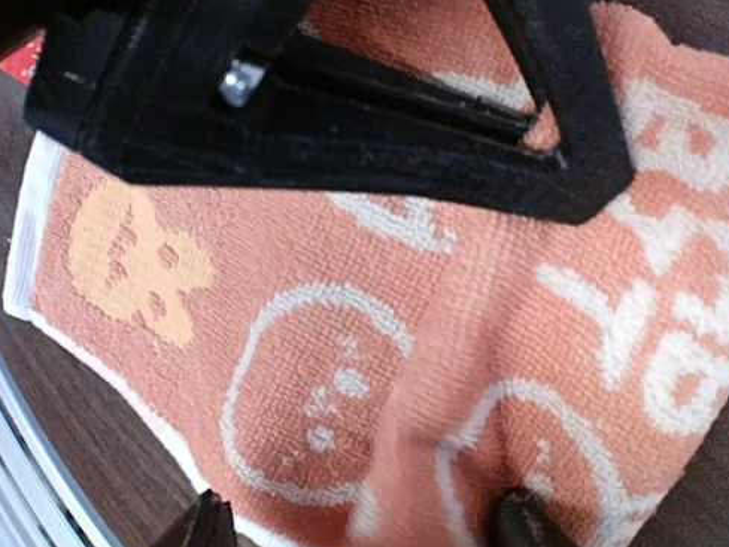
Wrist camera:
the towel located at (301, 340) depth from viewpoint: 9.3 cm
camera-nearest of the spot at (120, 537) and the spot at (579, 38): The spot at (579, 38)
depth reading for the spot at (0, 67): 19.0 cm
the spot at (345, 143) distance from the spot at (430, 435): 5.0 cm
direct distance the spot at (579, 38)–the towel located at (301, 340): 6.9 cm
